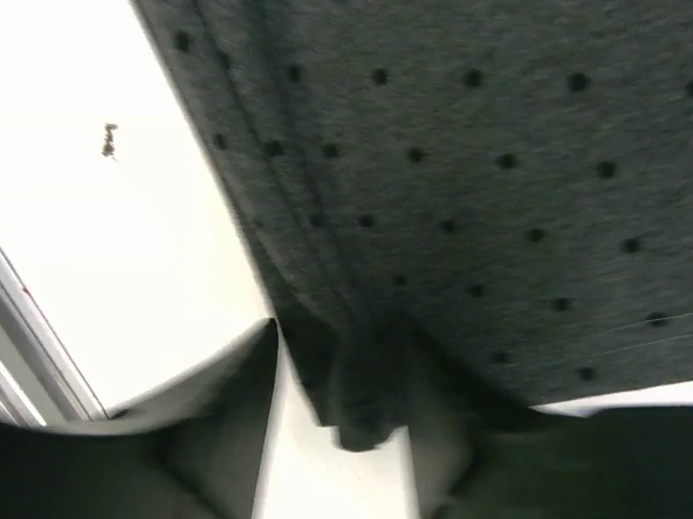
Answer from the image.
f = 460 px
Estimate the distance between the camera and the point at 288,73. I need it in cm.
10.4 cm
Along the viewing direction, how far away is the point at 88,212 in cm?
15.7 cm
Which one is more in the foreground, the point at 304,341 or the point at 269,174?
The point at 269,174
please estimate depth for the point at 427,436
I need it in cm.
9.7 cm
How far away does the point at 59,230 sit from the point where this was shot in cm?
16.3 cm
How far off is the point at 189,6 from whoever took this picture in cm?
10.2 cm
